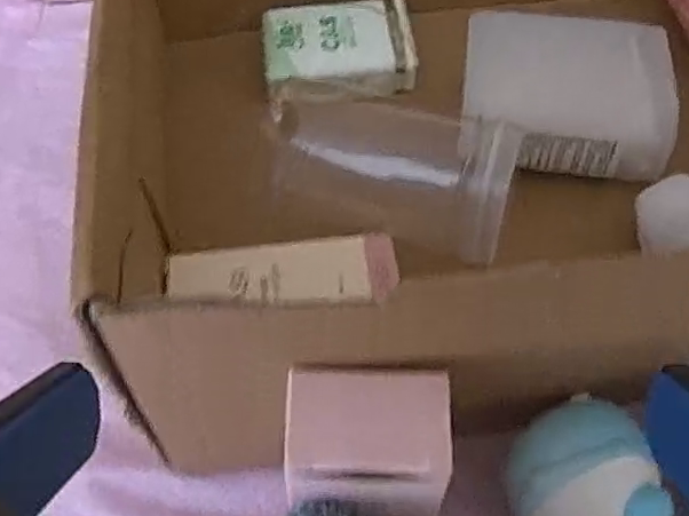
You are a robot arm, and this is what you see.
Would the pink box at column 370, row 421 be too wide to fit between fingers spread 20 mm apart? Write 1 for yes and 0 for no. -> 1
Moving the open cardboard box at column 614, row 330 horizontally to reach the pink box at column 370, row 421: right or left? -> left
Imagine someone sliding the green box at column 341, row 49 over to the pale blue toy. Right or left, in the image? -> right
Which direction, right or left, would a robot push the green box at column 341, row 49 to get it to the white pack? -> right
The green box at column 341, row 49 is fixed in place. Closer to the camera or farther from it: which way does the pink box at column 370, row 421 have to go to reach it? -> farther
If the pale blue toy were slid to the open cardboard box at column 614, row 330, which way would it move in the image, down or up? -> up
